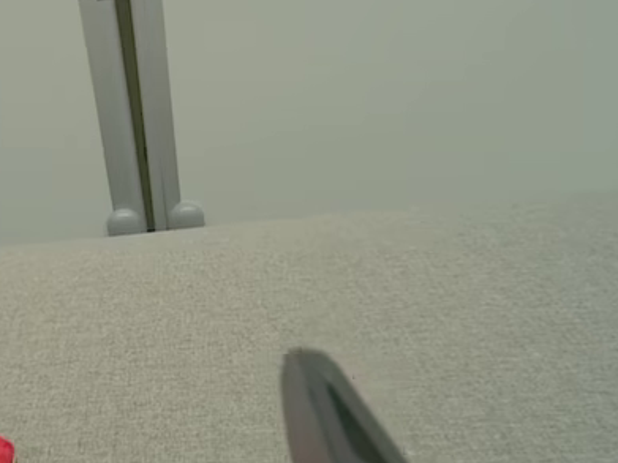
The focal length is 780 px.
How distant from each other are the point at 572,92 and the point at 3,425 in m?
0.73

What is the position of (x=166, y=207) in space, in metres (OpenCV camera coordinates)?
(-0.159, -0.028, 0.889)

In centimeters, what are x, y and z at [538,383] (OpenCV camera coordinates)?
(9.0, 6.2, 34.4)

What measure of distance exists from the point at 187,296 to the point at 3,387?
4.50 inches

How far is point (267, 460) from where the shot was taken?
11.58 inches

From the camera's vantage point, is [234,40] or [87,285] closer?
[87,285]

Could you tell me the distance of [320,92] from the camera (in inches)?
33.73

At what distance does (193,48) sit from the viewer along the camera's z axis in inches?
32.36

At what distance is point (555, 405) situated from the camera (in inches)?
13.01

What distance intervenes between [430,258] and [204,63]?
0.45 metres

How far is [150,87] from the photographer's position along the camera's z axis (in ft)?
2.73

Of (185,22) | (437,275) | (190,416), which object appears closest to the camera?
(190,416)

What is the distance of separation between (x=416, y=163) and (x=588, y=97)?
173 millimetres

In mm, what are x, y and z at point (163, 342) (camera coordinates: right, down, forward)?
(-67, 52, 366)

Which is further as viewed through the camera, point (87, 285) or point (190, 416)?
point (87, 285)

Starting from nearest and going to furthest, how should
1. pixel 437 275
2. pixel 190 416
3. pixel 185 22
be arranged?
pixel 190 416
pixel 437 275
pixel 185 22

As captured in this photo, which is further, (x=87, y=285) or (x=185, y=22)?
(x=185, y=22)

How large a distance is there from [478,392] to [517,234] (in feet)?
0.55

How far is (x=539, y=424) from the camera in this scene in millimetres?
321

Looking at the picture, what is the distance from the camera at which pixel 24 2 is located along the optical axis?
0.78 meters

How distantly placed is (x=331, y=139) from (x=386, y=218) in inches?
14.83

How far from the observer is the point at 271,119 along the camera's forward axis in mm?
861

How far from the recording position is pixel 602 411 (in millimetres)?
328
